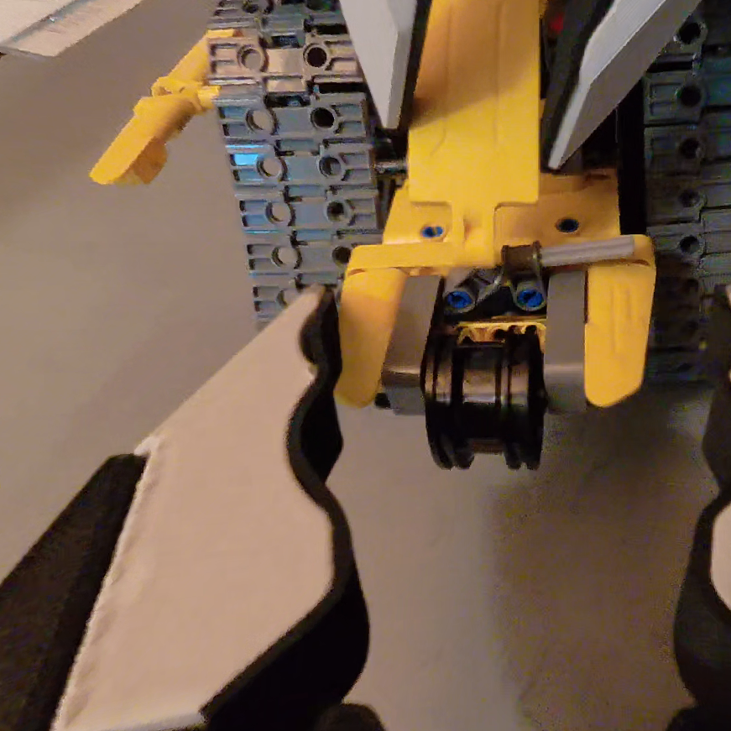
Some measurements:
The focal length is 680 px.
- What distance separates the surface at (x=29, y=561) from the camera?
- 8.8 centimeters.
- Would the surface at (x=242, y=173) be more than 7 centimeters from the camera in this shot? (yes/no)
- Yes.
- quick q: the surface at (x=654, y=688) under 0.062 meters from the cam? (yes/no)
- No.
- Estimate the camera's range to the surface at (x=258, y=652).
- 7.0 centimeters.
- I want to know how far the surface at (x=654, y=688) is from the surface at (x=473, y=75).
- 14.5 centimeters.
